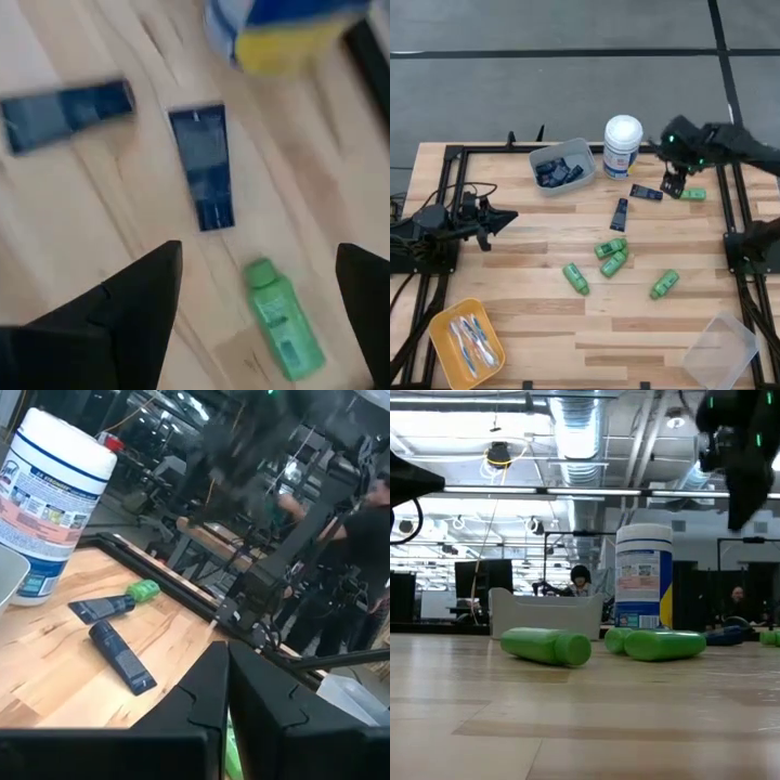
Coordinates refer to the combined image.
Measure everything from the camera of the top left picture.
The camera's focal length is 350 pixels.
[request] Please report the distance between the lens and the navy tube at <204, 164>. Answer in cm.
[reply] 27.3
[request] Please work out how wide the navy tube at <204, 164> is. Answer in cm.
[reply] 3.5
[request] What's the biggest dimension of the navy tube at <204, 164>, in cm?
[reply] 10.1
